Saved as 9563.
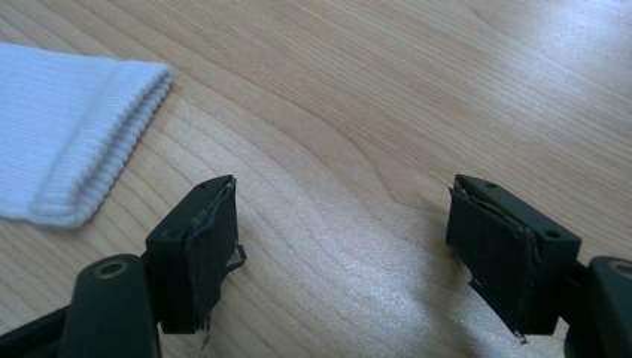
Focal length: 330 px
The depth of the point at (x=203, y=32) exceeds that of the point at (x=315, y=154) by 3.0 cm.
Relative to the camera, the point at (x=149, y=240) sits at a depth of 6.2 cm.
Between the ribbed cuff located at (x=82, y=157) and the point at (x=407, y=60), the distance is 13.0 cm.
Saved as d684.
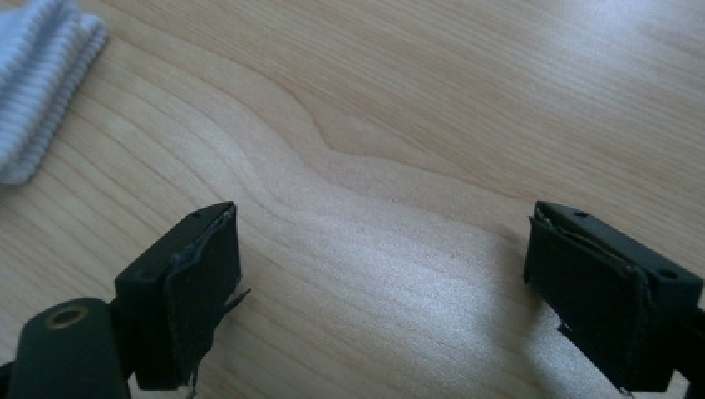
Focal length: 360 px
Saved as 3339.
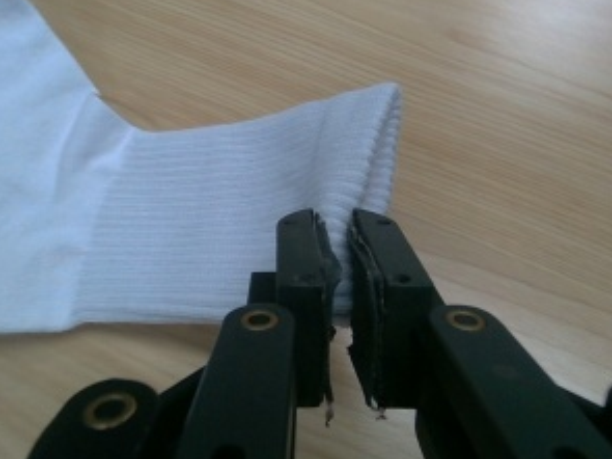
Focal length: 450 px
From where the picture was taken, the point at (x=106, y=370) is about 14.0 cm away.
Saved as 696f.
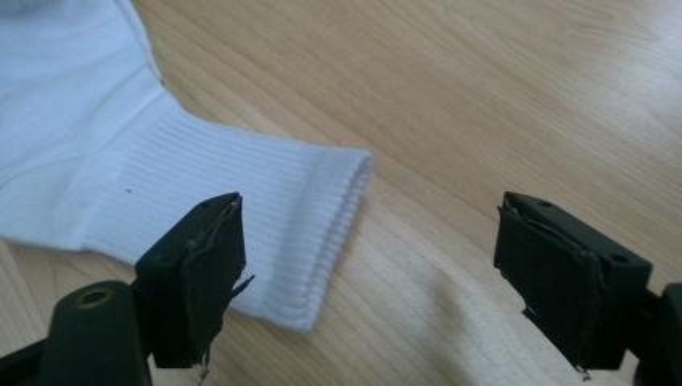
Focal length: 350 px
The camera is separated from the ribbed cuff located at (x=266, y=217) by 14.3 cm.
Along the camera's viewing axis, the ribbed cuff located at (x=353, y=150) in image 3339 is 11.0 cm out.
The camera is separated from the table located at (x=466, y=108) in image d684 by 12.7 cm.
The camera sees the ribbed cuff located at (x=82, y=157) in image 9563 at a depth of 10.3 cm.
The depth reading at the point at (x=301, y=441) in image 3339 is 13.3 cm.
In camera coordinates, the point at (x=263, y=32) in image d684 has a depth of 14.4 cm.
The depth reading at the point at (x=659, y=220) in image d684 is 11.0 cm.
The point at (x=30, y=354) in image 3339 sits 14.3 cm from the camera.
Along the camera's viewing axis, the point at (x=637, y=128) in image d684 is 12.2 cm out.
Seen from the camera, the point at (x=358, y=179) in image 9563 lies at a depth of 11.6 cm.
